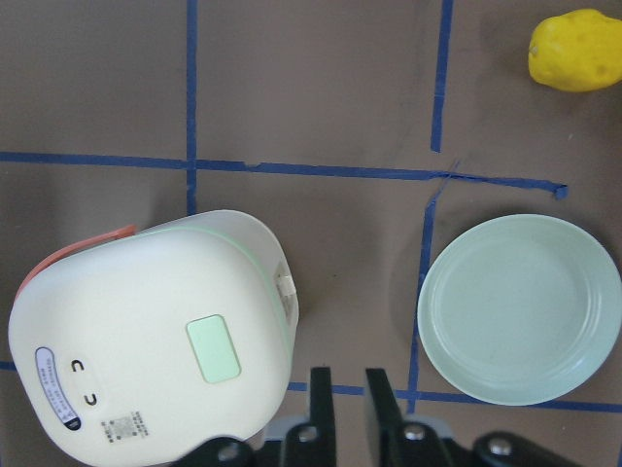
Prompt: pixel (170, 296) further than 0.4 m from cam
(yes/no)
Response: no

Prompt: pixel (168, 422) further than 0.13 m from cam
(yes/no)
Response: yes

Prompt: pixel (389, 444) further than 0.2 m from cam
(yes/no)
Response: no

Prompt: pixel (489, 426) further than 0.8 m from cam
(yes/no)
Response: no

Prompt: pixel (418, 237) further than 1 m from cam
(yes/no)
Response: no

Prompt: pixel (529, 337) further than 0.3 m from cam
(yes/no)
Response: yes

